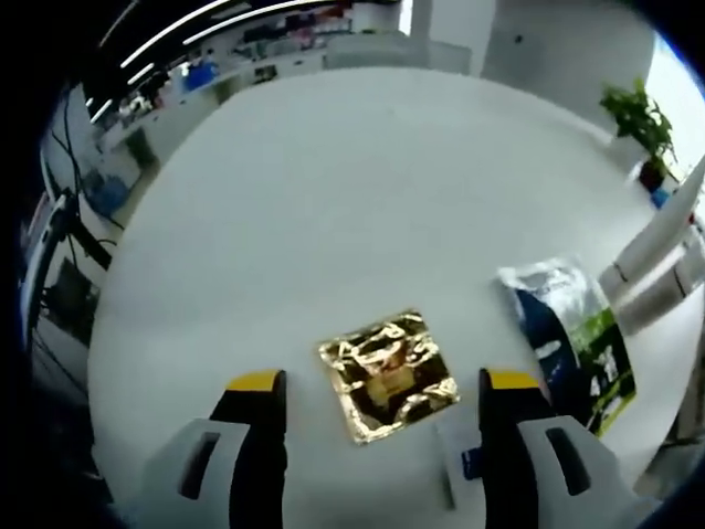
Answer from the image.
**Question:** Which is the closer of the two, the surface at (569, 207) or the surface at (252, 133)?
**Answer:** surface at (569, 207)

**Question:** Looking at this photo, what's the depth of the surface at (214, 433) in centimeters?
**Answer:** 5.3

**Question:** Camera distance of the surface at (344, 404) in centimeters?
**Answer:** 11.1

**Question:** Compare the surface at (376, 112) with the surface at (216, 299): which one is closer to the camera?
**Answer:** surface at (216, 299)

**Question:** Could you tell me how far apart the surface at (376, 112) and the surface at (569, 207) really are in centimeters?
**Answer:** 31.6

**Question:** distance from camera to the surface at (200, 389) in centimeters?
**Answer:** 11.7

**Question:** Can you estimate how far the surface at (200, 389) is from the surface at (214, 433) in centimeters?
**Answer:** 8.9

